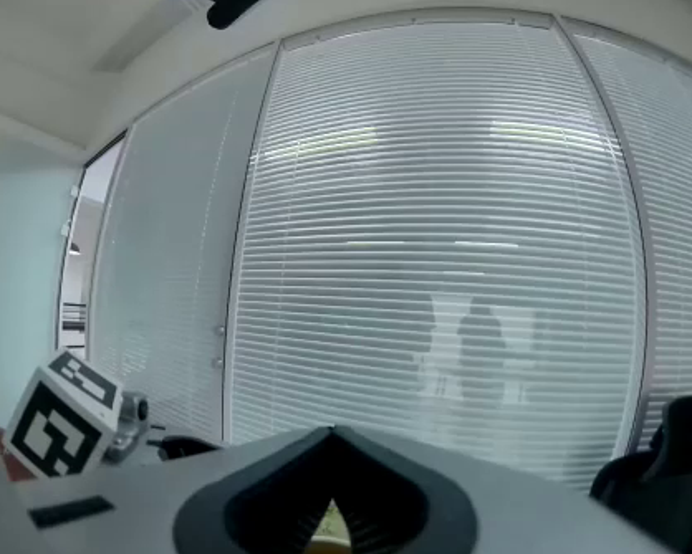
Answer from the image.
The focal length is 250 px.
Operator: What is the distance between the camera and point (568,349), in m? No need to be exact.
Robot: 0.43 m
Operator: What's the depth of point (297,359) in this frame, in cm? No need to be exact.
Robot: 61 cm
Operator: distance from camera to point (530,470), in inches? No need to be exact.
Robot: 16 in
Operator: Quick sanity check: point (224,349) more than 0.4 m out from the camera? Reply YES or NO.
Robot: YES
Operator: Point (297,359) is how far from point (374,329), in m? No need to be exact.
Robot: 0.22 m
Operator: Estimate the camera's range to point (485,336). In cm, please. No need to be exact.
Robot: 49 cm
